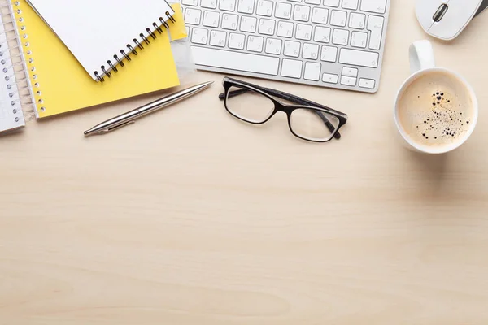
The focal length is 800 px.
Is distance camera to point (23, 140) smaller than 38 centimeters?
nope
Quick sanity check: the keyboard key at pixel (236, 61) more than 200 centimeters out from the camera?
nope
How far back from the lens is the silver ballpoint pen at pixel (146, 109) in cm? Reply in plain English.
Its depth is about 81.5 centimeters.
31 centimeters: is the white coffee mug at pixel (420, 70) farther than that from the camera?
yep
Find the depth of the pen clip at pixel (117, 127). Answer in cm. Reply in plain English.
Depth: 82.0 centimeters.
Not the pixel distance, the real one: how far is point (375, 34) from the white coffee mug at pixel (420, 70) in cm? Reply in plain English.
7.0 centimeters
What distance separates point (180, 179) from the camera in cm? Reply in plain English.
About 82.0 centimeters.
